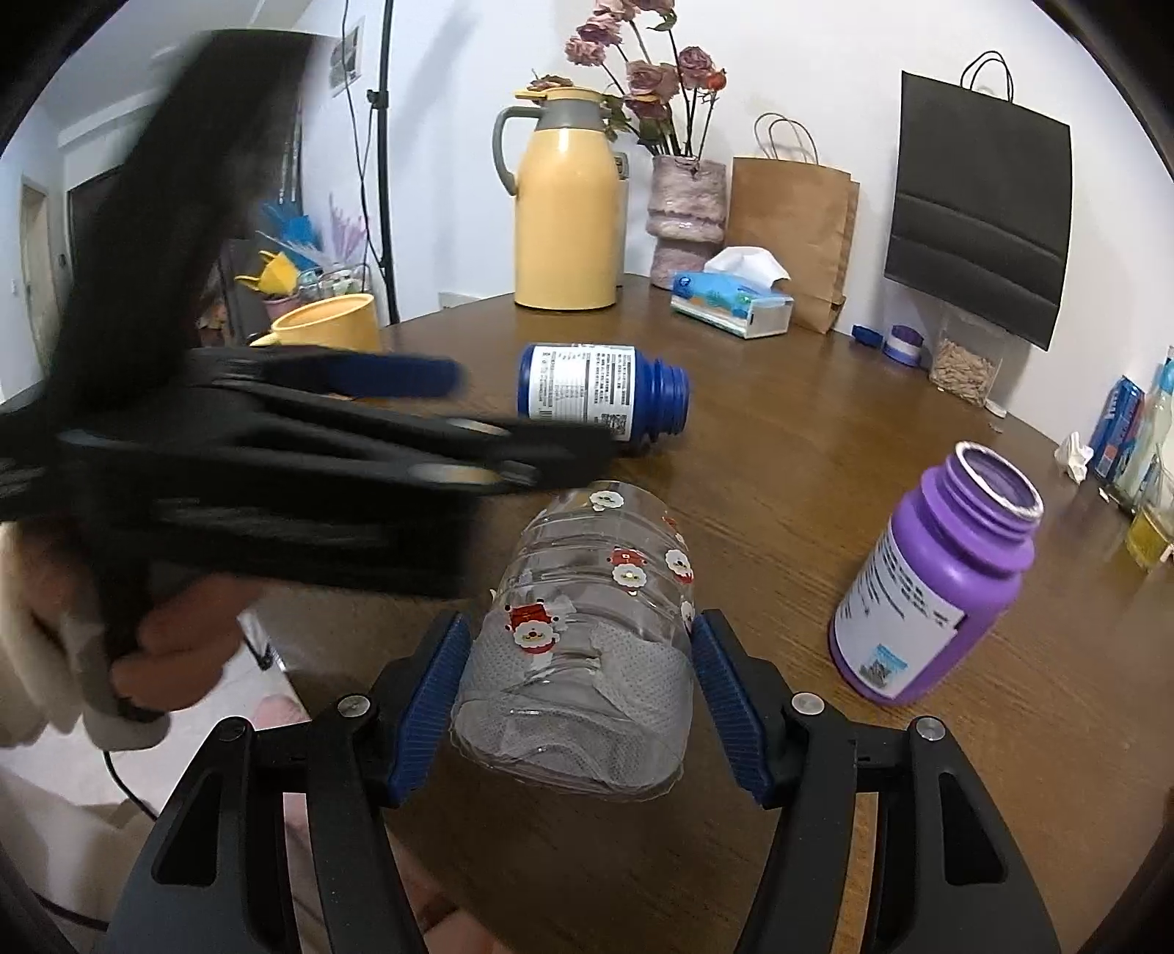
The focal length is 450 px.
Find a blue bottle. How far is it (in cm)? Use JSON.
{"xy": [602, 390], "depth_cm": 21.9}
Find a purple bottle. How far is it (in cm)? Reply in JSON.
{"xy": [932, 580], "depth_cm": 11.0}
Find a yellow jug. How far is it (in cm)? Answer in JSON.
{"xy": [566, 199], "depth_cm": 45.2}
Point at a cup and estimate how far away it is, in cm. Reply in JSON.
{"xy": [588, 632], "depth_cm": 9.6}
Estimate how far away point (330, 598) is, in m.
0.180
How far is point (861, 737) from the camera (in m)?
0.065
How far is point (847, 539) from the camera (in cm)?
22.1
